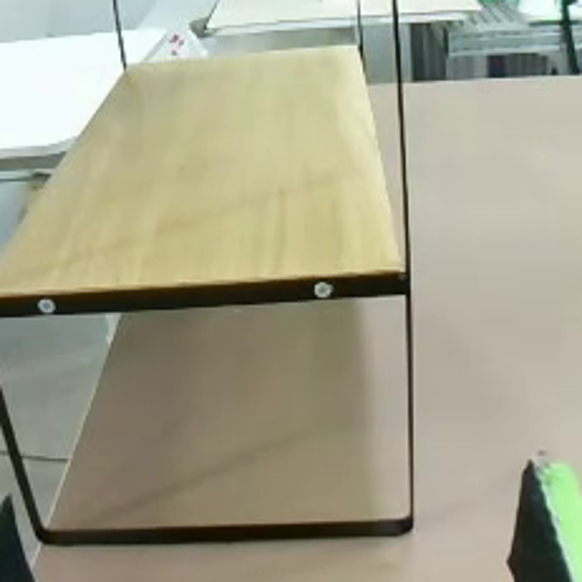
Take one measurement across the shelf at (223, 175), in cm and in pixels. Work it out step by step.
Physical span ≈ 19.6 cm
Edge pixels: (40, 191), (382, 162)
Apparent span = sqrt((382 - 40)^2 + (191 - 162)^2) = 343 px
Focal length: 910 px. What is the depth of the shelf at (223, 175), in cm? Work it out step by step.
Depth = focal length * physical span / apparent span = 910 * 19.6 / 343 = 52.0 cm
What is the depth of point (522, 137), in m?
0.943
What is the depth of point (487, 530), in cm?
45.5
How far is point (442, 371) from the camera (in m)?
0.587
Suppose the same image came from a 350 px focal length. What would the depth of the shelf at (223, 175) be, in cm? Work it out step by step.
Depth = focal length * physical span / apparent span = 350 * 19.6 / 343 = 20.0 cm
